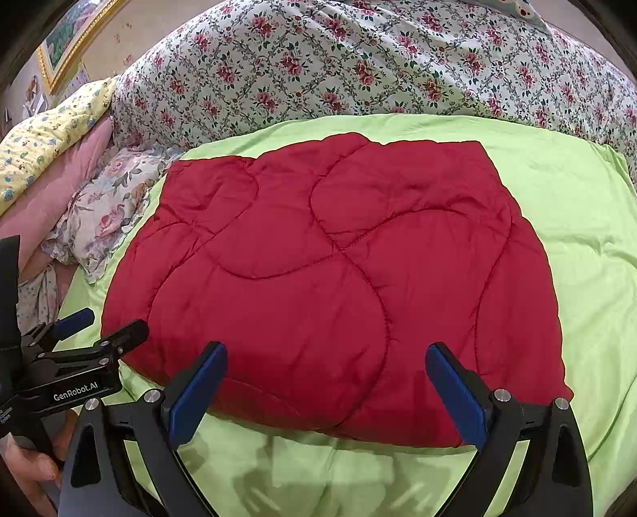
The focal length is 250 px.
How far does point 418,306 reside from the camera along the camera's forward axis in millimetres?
144

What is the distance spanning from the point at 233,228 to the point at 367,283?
0.428ft

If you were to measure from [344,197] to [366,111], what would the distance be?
38.4 cm

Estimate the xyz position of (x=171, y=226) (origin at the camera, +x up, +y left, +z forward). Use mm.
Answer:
(41, 174, 257)

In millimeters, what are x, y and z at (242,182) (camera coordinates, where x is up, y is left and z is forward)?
(89, 89, 271)

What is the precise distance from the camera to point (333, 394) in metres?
0.133

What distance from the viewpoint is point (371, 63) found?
36.4 cm

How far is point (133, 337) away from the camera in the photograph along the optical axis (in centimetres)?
13.7

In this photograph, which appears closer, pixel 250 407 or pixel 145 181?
pixel 250 407

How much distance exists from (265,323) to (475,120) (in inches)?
21.56

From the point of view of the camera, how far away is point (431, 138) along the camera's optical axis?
1.289 feet

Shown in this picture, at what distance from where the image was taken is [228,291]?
17.3 centimetres

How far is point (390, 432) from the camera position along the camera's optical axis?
124 millimetres

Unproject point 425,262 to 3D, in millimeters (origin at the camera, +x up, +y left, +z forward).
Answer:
(-2, -73, 160)

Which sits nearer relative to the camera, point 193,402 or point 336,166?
point 193,402

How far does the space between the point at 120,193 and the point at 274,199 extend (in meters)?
0.543

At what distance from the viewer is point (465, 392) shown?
0.064 meters

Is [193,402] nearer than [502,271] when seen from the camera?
Yes

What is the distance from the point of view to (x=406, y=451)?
147mm

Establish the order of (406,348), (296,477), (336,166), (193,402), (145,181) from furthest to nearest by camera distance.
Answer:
(145,181) → (336,166) → (296,477) → (406,348) → (193,402)

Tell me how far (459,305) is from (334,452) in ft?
0.535

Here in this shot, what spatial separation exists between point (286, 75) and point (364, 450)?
60.8 cm

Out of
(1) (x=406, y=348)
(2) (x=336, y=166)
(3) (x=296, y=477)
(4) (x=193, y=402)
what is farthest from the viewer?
(2) (x=336, y=166)
